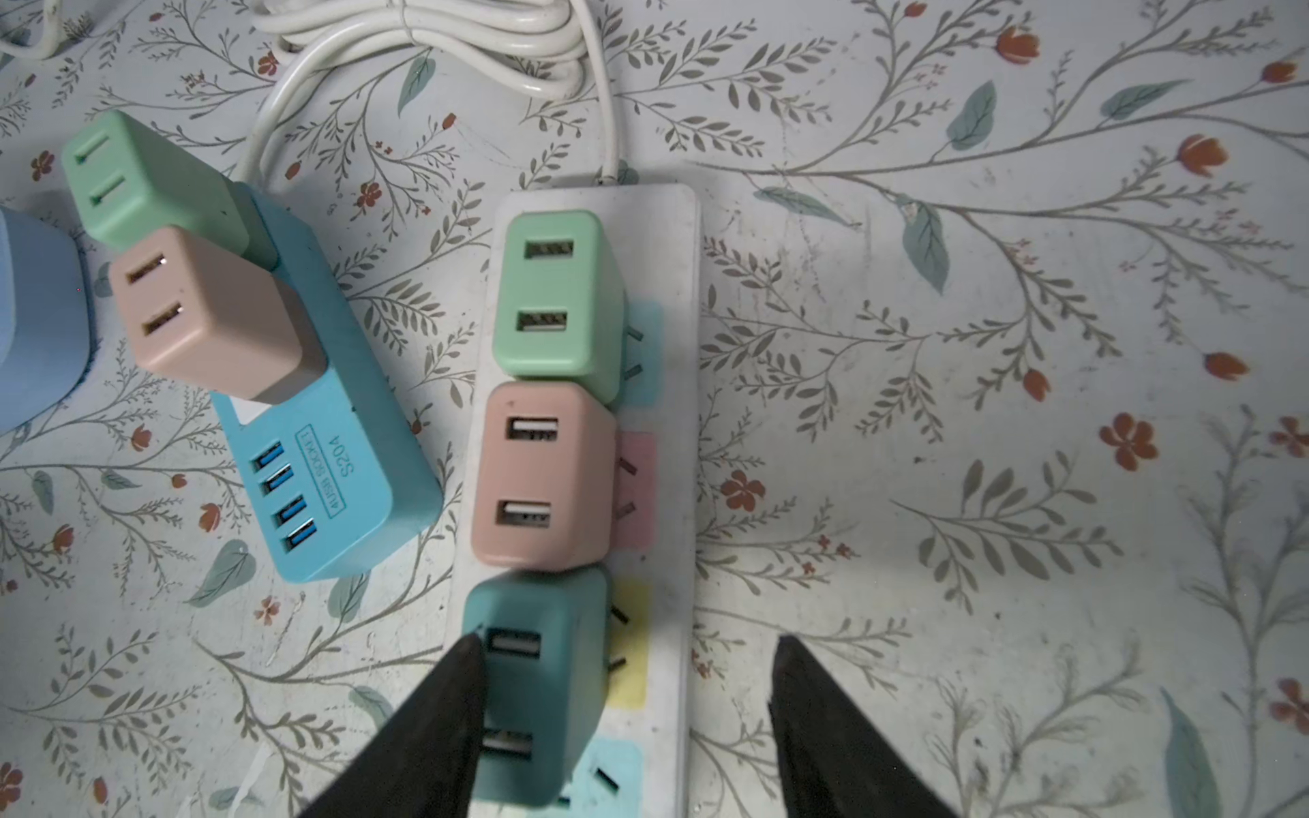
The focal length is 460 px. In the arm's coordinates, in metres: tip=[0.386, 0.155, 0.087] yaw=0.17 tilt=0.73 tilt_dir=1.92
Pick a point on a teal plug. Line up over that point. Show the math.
Teal plug: pixel (539, 680)
Spot straight below the gripper: (649, 617)
Error right in the image ≈ -0.018 m
Error up in the image ≈ -0.005 m
Image right, in the arm's axes = (cos(yaw), sin(yaw)) = (cos(0.17), sin(0.17)) = (0.986, 0.169)
Image up, in the arm's axes = (-sin(yaw), cos(yaw)) = (-0.169, 0.986)
Move = error right × image right + error up × image up = -0.018 × (0.986, 0.169) + (-0.005) × (-0.169, 0.986) = (-0.017, -0.008) m
Goal = tip + move = (0.386, 0.155) + (-0.017, -0.008) = (0.369, 0.147) m
Length of the move = √((-0.017)² + (-0.008)²) = 0.019 m
Lined up already (within 0.02 m)? 0.019 < 0.02, so yes
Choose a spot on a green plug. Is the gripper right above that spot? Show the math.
Green plug: pixel (553, 297)
Spot straight below the gripper: (649, 617)
Error right in the image ≈ -0.018 m
Error up in the image ≈ 0.075 m
Image right, in the arm's axes = (cos(yaw), sin(yaw)) = (cos(0.17), sin(0.17)) = (0.986, 0.169)
Image up, in the arm's axes = (-sin(yaw), cos(yaw)) = (-0.169, 0.986)
Move = error right × image right + error up × image up = -0.018 × (0.986, 0.169) + 0.075 × (-0.169, 0.986) = (-0.030, 0.071) m
Goal = tip + move = (0.386, 0.155) + (-0.030, 0.071) = (0.356, 0.226) m
Length of the move = √((-0.030)² + 0.071²) = 0.077 m
Lined up (within 0.02 m)? 0.077 ≥ 0.02, so no
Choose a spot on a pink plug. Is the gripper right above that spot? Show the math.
Pink plug: pixel (543, 474)
Spot straight below the gripper: (649, 617)
Error right in the image ≈ -0.018 m
Error up in the image ≈ 0.035 m
Image right, in the arm's axes = (cos(yaw), sin(yaw)) = (cos(0.17), sin(0.17)) = (0.986, 0.169)
Image up, in the arm's axes = (-sin(yaw), cos(yaw)) = (-0.169, 0.986)
Move = error right × image right + error up × image up = -0.018 × (0.986, 0.169) + 0.035 × (-0.169, 0.986) = (-0.024, 0.031) m
Goal = tip + move = (0.386, 0.155) + (-0.024, 0.031) = (0.362, 0.186) m
Length of the move = √((-0.024)² + 0.031²) = 0.039 m
Lined up (within 0.02 m)? 0.039 ≥ 0.02, so no
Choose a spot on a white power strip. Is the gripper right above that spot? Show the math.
White power strip: pixel (680, 425)
Spot straight below the gripper: (649, 617)
Error right in the image ≈ 0.010 m
Error up in the image ≈ 0.054 m
Image right, in the arm's axes = (cos(yaw), sin(yaw)) = (cos(0.17), sin(0.17)) = (0.986, 0.169)
Image up, in the arm's axes = (-sin(yaw), cos(yaw)) = (-0.169, 0.986)
Move = error right × image right + error up × image up = 0.010 × (0.986, 0.169) + 0.054 × (-0.169, 0.986) = (0.001, 0.055) m
Goal = tip + move = (0.386, 0.155) + (0.001, 0.055) = (0.387, 0.210) m
Length of the move = √(0.001² + 0.055²) = 0.055 m
Lined up (within 0.02 m)? 0.055 ≥ 0.02, so no
